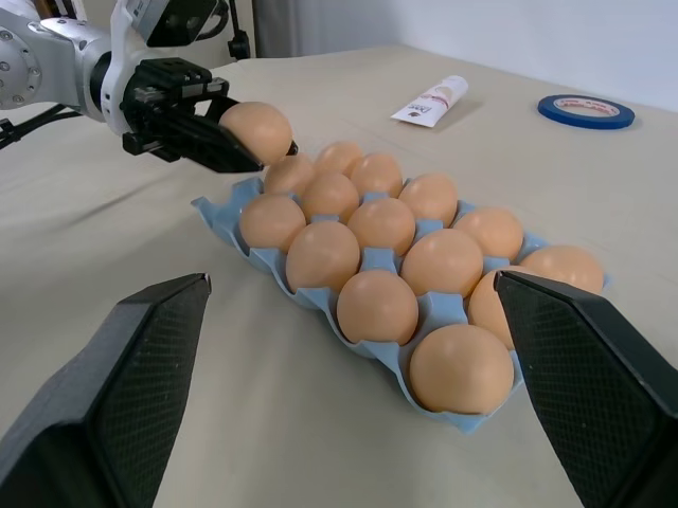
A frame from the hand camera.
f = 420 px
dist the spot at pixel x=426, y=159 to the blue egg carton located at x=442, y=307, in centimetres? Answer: 26.4
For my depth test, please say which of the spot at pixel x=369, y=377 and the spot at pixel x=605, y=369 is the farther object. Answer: spot at pixel x=369, y=377
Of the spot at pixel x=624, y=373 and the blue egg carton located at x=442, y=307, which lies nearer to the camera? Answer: spot at pixel x=624, y=373
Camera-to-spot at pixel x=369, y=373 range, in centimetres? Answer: 22.5
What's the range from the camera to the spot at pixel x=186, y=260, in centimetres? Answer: 30.8
